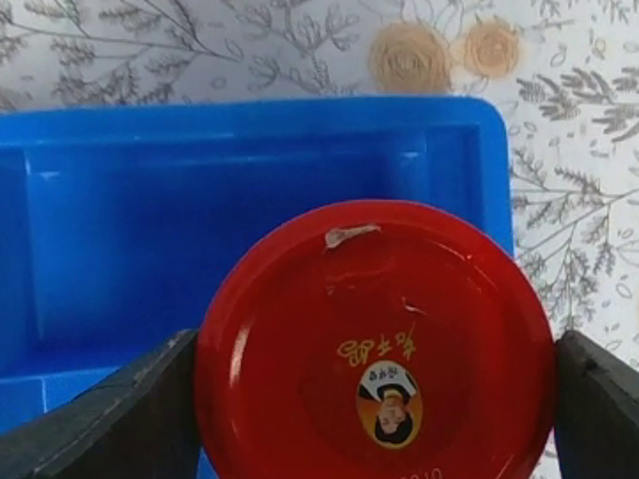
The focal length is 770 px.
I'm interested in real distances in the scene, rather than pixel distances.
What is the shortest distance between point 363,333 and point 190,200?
0.23m

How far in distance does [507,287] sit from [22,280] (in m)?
0.25

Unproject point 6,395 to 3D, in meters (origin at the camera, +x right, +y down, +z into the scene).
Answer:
(-0.111, 0.056, 0.281)

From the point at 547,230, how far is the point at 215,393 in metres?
0.27

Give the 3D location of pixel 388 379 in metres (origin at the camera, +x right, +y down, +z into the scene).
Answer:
(0.012, 0.025, 0.135)

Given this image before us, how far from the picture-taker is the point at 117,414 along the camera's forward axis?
10.1cm

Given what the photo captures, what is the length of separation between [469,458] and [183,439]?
1.97 inches

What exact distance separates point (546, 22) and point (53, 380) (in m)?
0.27

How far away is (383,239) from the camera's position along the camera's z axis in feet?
0.44

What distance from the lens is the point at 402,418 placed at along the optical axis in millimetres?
135

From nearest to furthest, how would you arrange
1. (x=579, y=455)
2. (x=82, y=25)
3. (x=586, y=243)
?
1. (x=579, y=455)
2. (x=82, y=25)
3. (x=586, y=243)

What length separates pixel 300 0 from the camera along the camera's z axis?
13.98 inches

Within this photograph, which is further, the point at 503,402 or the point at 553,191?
the point at 553,191

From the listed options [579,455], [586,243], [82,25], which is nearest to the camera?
[579,455]

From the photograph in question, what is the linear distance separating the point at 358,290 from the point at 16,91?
0.857 ft

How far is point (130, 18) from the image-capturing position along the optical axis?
348mm

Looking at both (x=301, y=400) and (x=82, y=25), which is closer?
(x=301, y=400)

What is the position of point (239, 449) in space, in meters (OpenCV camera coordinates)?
(-0.014, 0.037, 0.134)

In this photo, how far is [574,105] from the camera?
1.206 feet

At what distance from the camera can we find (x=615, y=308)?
1.215 feet

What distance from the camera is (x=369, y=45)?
1.175 feet

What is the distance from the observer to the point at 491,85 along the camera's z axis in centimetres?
36.4

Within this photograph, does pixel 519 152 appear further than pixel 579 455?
Yes
